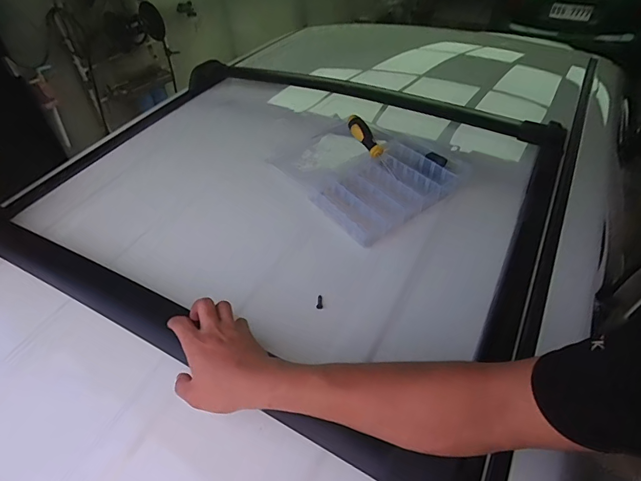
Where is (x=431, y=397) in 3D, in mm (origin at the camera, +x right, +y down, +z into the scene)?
(109, 154, 389)

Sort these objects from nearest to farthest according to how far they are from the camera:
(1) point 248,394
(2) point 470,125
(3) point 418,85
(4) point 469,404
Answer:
1. (4) point 469,404
2. (1) point 248,394
3. (2) point 470,125
4. (3) point 418,85

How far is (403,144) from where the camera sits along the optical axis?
82.3 centimetres

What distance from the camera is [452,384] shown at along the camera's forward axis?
0.39m

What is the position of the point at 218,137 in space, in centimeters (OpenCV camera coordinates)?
(-26.5, -26.9, 103.6)

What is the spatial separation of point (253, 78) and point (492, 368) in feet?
3.22

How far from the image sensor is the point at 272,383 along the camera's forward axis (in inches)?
16.82

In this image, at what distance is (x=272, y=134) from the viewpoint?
98.8 cm

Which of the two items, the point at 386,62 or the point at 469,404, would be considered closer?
the point at 469,404

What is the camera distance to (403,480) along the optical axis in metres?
0.41

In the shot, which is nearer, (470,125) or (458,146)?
(470,125)

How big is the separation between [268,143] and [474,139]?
1.560ft

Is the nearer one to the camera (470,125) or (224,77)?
(470,125)

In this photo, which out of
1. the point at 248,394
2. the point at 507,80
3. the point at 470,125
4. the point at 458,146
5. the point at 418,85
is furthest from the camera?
the point at 418,85

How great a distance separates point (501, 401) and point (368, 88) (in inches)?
31.20

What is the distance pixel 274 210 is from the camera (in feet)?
2.83

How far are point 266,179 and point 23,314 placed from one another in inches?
29.72

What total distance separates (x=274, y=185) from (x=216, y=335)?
1.471ft

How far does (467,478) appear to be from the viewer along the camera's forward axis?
0.43 m

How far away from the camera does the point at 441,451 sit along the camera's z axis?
38.9cm

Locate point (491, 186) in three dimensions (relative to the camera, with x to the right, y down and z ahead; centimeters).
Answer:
(34.3, -10.9, 79.6)

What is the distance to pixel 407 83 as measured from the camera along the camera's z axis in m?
2.29

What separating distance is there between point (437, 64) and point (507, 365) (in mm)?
1923
